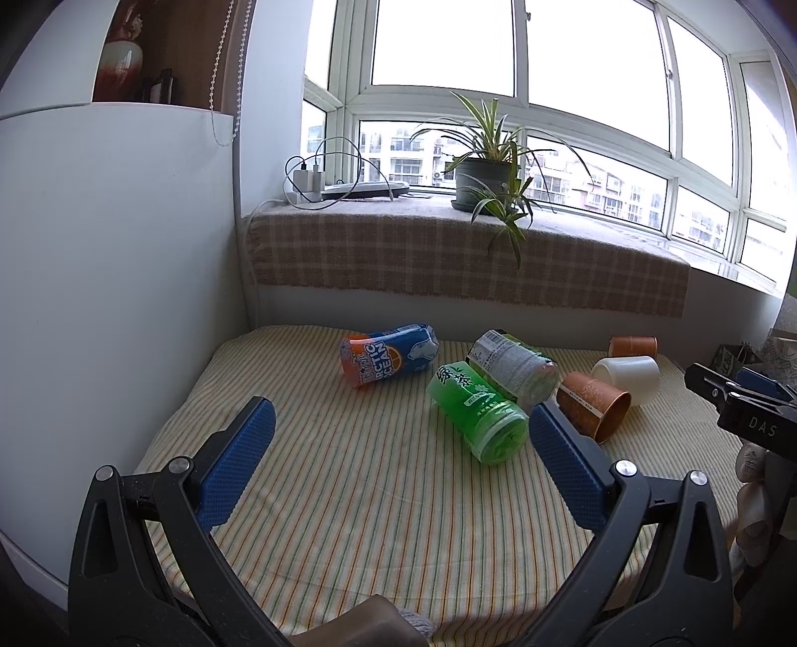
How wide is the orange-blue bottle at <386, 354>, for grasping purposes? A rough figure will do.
Roughly 58 mm.
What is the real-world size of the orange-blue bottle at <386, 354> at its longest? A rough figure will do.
Somewhere around 134 mm.
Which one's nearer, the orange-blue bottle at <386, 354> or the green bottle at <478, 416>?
The green bottle is in front.
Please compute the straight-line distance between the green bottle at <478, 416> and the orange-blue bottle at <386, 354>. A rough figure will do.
Just about 148 mm.
